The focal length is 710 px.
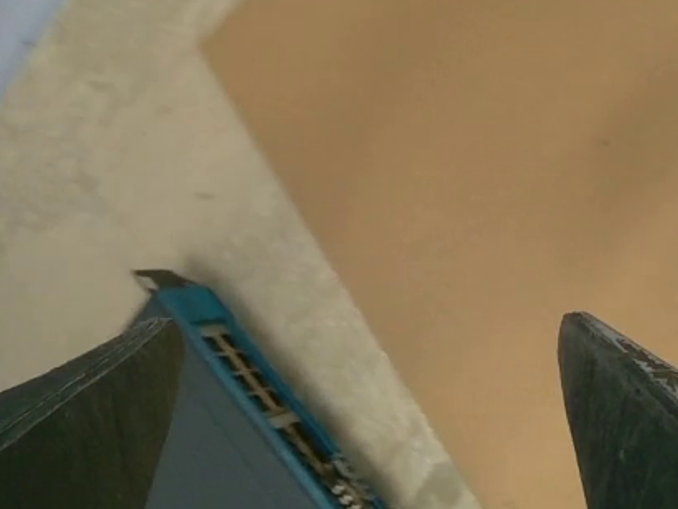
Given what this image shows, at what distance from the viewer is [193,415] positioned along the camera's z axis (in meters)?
0.384

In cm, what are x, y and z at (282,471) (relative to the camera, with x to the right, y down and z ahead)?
(-2.7, 10.6, 35.8)

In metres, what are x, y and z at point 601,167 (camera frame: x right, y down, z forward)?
(0.123, -0.041, 0.320)

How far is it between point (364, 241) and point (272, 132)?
0.285ft

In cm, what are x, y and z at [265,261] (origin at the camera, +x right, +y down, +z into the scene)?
(-4.1, 0.3, 41.4)

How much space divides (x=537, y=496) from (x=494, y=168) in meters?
0.159

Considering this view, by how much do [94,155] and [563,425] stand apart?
340mm

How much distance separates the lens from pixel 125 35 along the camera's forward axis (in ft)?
1.534

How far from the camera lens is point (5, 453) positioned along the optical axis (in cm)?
8.7

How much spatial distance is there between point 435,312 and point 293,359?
90 mm

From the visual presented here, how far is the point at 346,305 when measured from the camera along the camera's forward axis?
38.8 cm

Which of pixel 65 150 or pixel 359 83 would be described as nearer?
pixel 359 83

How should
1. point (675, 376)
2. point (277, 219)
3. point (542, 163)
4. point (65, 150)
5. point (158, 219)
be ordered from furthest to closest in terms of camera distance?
1. point (65, 150)
2. point (158, 219)
3. point (277, 219)
4. point (542, 163)
5. point (675, 376)

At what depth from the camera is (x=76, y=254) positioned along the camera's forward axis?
48.8cm

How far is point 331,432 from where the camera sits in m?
0.393

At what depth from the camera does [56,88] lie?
0.499 m

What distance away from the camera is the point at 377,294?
378mm

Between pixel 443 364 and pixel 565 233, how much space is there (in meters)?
0.091

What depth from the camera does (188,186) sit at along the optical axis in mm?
442

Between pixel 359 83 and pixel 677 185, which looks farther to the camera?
pixel 359 83

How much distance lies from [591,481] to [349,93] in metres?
0.295

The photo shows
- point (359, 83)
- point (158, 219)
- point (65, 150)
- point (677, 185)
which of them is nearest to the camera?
point (677, 185)
